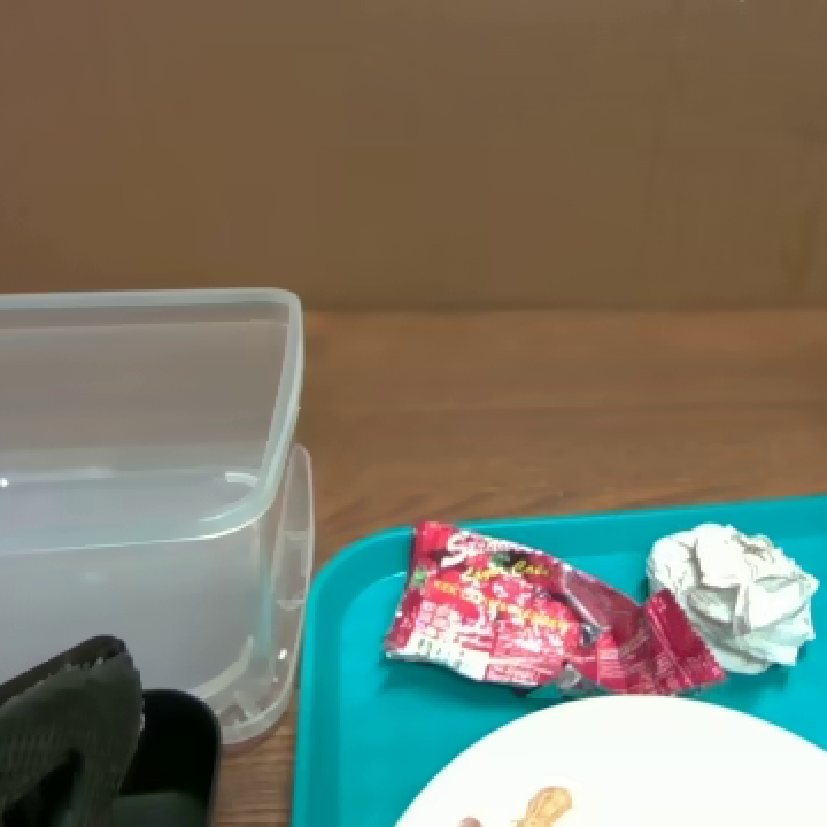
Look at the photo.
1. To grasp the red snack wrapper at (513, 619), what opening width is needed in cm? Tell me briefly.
Around 5.0 cm, I'd say.
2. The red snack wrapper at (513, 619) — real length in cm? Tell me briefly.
close to 12.5 cm
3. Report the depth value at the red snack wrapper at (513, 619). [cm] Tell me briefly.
30.3 cm from the camera.
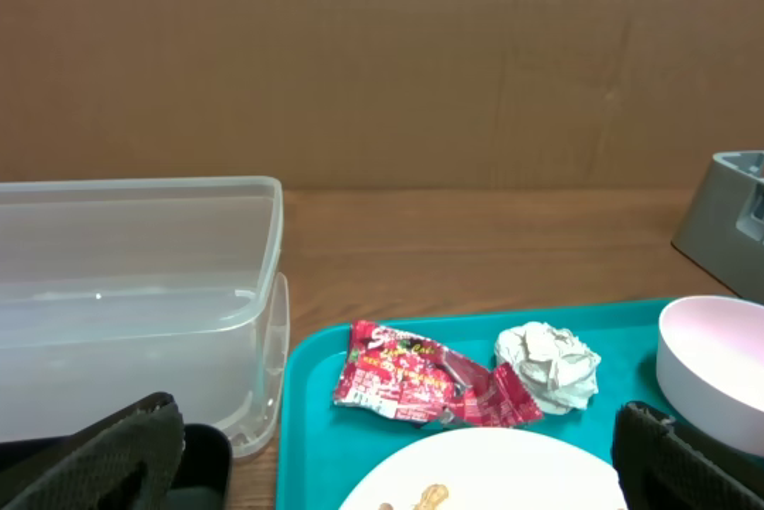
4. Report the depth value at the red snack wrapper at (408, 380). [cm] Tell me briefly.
30.4 cm from the camera.
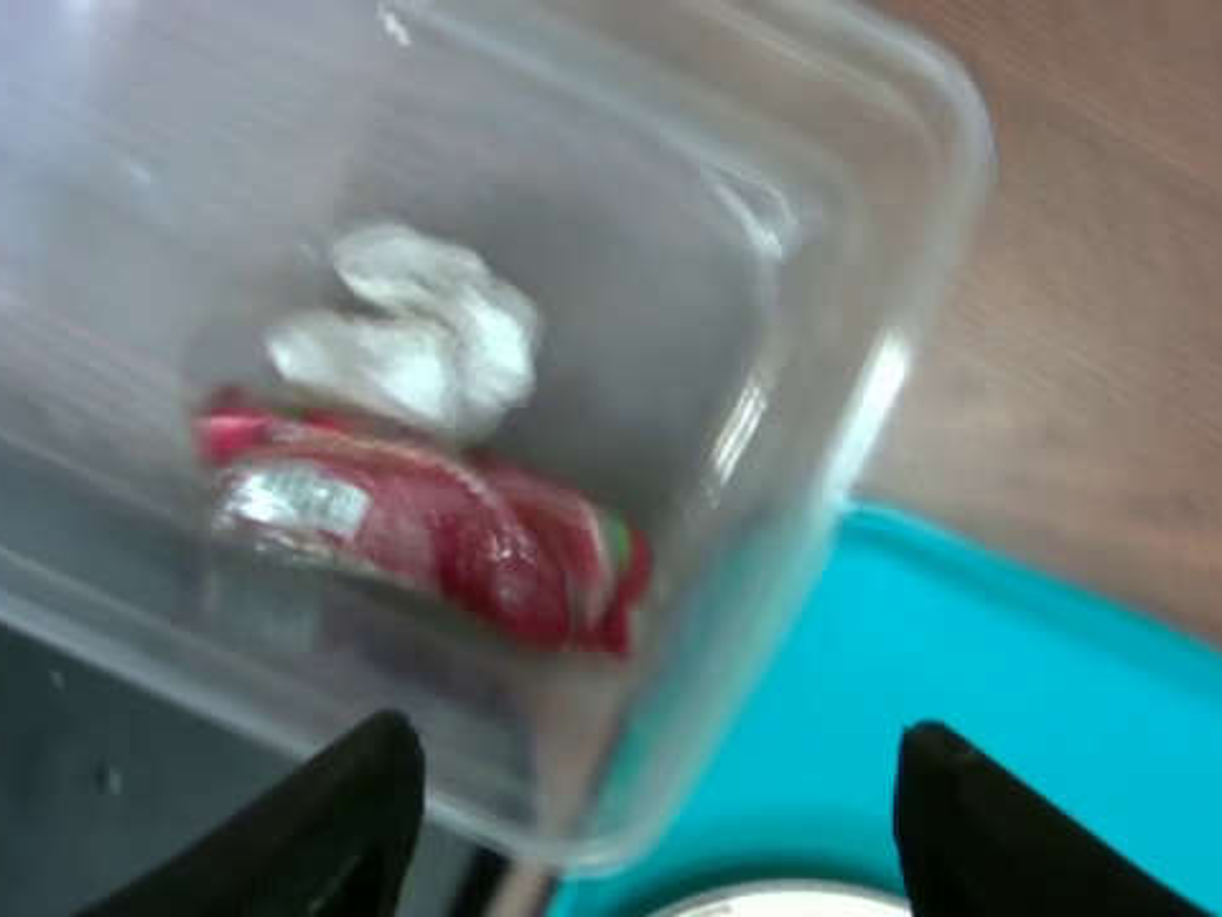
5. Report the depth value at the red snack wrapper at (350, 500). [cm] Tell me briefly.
21.8 cm from the camera.
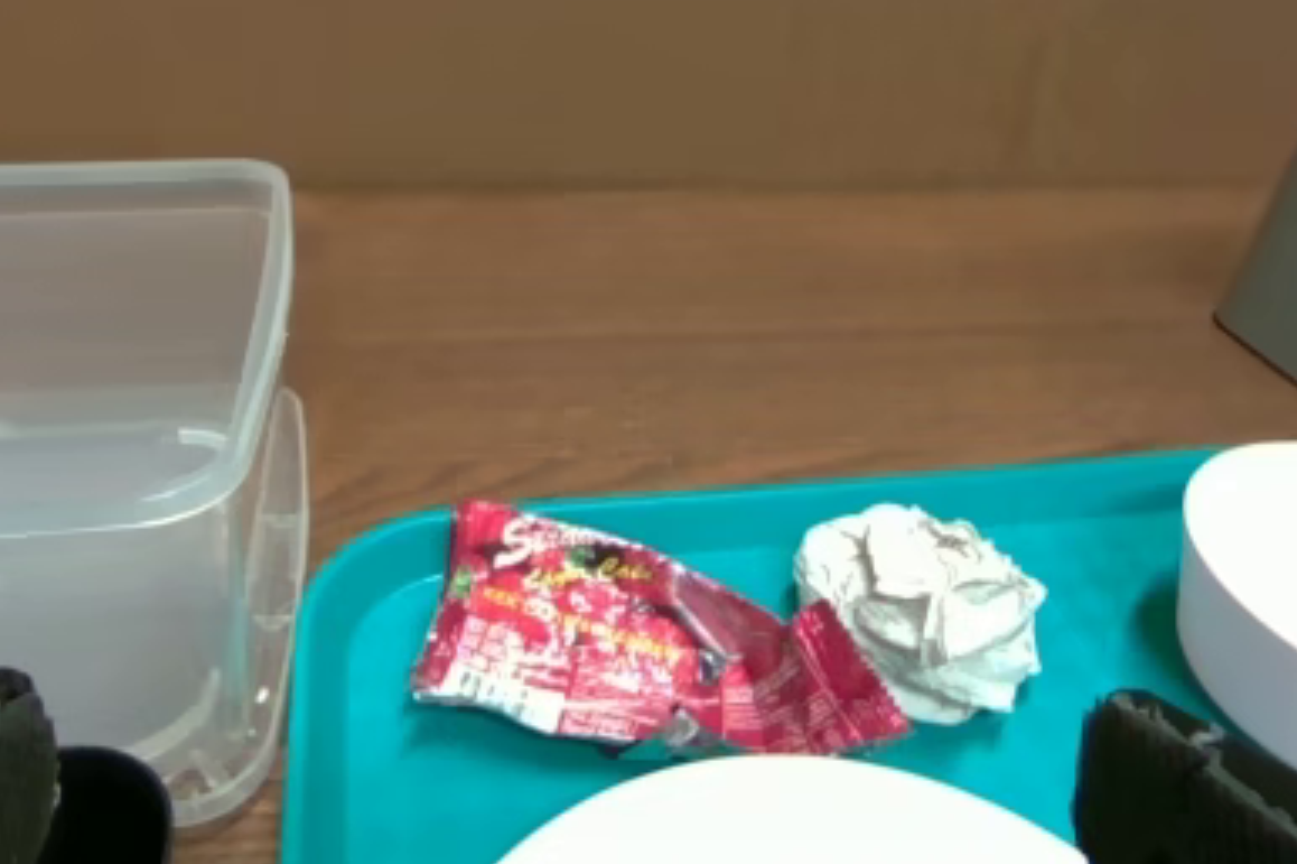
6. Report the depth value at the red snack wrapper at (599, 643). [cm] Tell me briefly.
30.3 cm from the camera.
